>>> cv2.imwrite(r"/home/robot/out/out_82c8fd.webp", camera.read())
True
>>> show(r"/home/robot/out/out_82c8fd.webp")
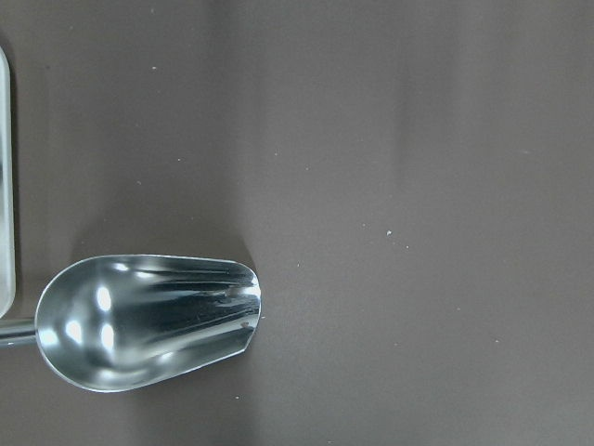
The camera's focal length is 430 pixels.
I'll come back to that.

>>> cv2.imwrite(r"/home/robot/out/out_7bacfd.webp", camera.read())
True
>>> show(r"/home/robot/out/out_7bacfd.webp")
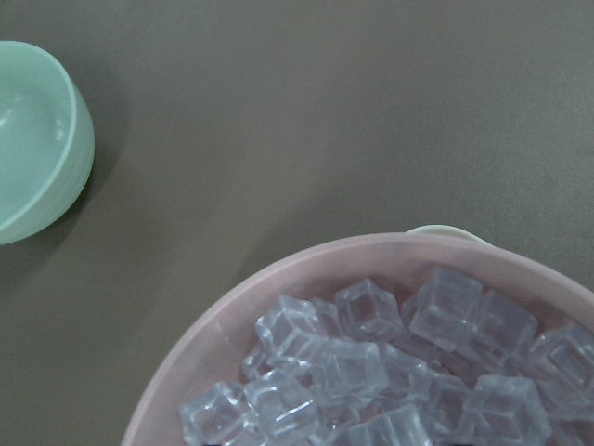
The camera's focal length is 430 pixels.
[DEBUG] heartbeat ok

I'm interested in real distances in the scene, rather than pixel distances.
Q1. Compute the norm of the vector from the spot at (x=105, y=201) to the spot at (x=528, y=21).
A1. 0.312 metres

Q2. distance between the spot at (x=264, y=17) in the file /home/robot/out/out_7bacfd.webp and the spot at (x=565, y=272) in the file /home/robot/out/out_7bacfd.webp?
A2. 0.264 metres

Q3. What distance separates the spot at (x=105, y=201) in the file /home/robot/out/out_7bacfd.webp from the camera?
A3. 0.296 metres

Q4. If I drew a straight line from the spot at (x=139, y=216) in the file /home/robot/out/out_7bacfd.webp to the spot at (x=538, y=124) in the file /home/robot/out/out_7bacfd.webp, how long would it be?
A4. 0.264 metres

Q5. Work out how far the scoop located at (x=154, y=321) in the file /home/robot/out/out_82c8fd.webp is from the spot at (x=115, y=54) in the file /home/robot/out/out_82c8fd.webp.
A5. 0.190 metres

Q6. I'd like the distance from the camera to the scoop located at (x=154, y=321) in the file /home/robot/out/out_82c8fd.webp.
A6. 0.314 metres

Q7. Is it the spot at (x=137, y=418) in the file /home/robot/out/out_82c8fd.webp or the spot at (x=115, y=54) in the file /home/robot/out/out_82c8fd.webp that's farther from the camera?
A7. the spot at (x=137, y=418) in the file /home/robot/out/out_82c8fd.webp

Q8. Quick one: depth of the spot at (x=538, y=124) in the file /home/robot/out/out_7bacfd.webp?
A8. 0.267 metres

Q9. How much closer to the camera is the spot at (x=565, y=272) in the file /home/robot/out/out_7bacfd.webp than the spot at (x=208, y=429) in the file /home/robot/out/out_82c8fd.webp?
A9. 0.106 metres

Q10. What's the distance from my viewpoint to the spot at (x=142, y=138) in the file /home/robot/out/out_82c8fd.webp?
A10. 0.304 metres

